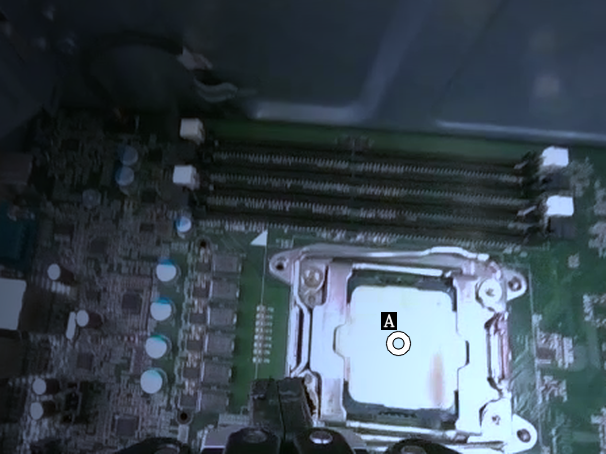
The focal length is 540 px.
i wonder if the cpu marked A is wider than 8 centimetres no
